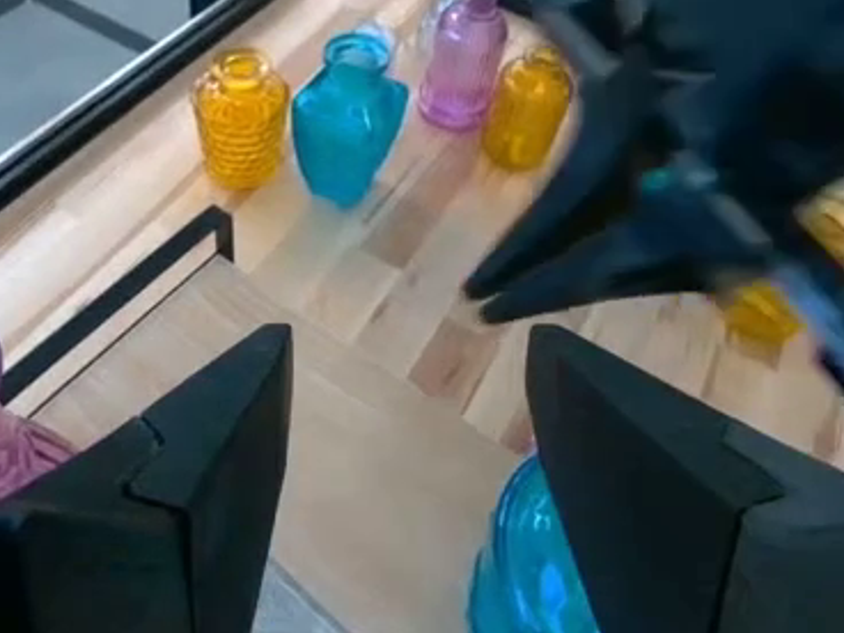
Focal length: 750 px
How far away from the viewer does the small teal vase at 352,104 sit?
A. 51 cm
B. 25 cm
A. 51 cm
How much length does the small teal vase at 352,104 have?
A. 52 cm
B. 13 cm
C. 26 cm
B. 13 cm
Could you tell me the width of the small teal vase at 352,104?
A. 7 cm
B. 14 cm
C. 28 cm
A. 7 cm
is the amber vase at 239,97 thinner than 9 cm across
A. Yes
B. No
A. Yes
Next: overall length of the amber vase at 239,97.
A. 6 cm
B. 11 cm
B. 11 cm
For my depth test, please say which of the amber vase at 239,97 and the tall pink vase at 457,86 is the farther object.
A. the amber vase
B. the tall pink vase
B. the tall pink vase
